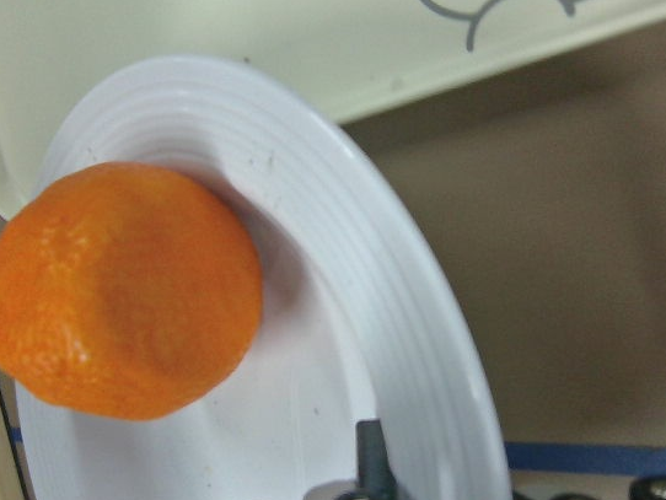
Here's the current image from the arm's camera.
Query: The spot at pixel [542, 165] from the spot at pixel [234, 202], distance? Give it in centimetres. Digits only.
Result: 9.3
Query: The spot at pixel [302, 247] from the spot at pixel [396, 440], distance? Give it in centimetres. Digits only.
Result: 4.7
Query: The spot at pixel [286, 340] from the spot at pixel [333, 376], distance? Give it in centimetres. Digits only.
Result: 2.0
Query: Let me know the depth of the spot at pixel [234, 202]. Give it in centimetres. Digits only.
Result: 15.5
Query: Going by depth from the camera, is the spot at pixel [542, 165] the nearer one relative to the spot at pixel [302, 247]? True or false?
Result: False
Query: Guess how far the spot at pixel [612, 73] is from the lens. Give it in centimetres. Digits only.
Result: 15.8
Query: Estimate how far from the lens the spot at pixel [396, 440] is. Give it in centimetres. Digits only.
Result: 12.0
